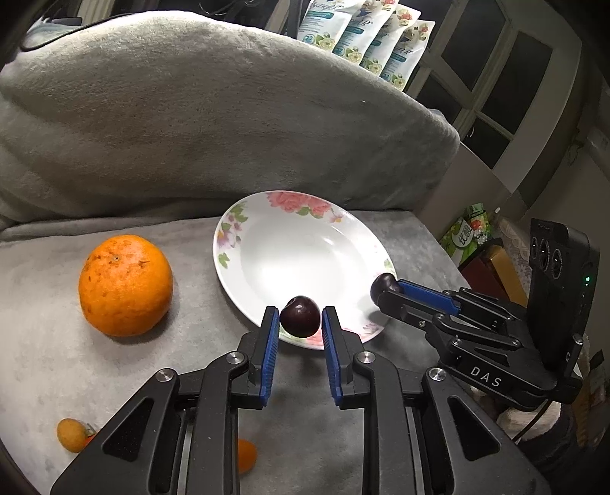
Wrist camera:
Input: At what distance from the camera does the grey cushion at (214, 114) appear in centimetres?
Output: Approximately 14.9 cm.
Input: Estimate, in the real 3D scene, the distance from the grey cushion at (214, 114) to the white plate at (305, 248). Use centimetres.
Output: Approximately 15.9 cm.
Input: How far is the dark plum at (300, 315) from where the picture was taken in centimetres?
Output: Approximately 11.9 cm.
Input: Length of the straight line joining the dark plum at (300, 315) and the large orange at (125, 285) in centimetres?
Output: Approximately 10.4 cm.
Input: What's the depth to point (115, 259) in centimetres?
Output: Approximately 11.1 cm.
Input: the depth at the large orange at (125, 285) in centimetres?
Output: Approximately 10.8 cm.
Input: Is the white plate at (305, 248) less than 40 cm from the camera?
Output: Yes.
